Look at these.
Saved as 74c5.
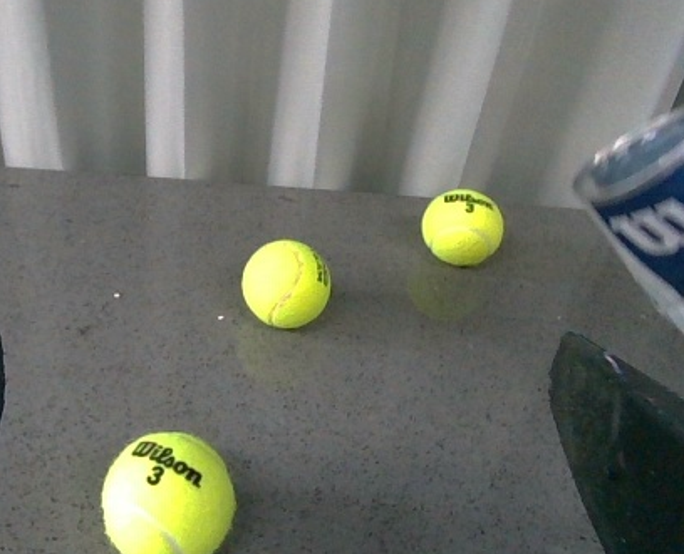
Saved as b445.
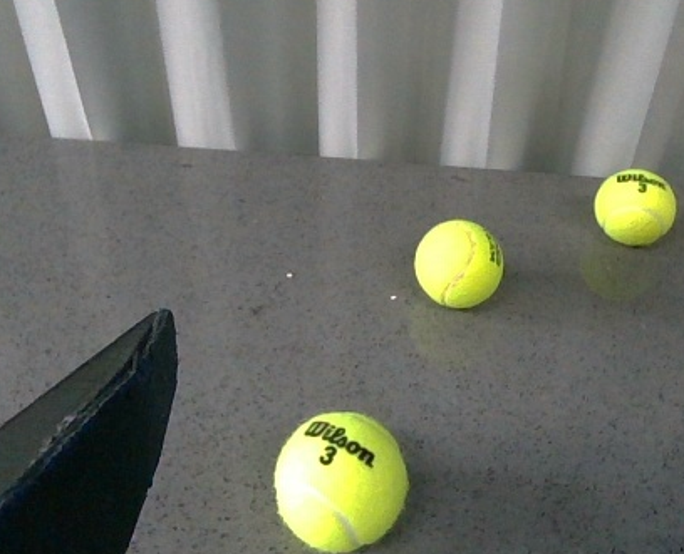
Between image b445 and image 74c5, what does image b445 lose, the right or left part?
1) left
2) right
2)
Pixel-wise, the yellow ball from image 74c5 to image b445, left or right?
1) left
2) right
2)
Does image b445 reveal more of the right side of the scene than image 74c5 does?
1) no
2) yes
1)
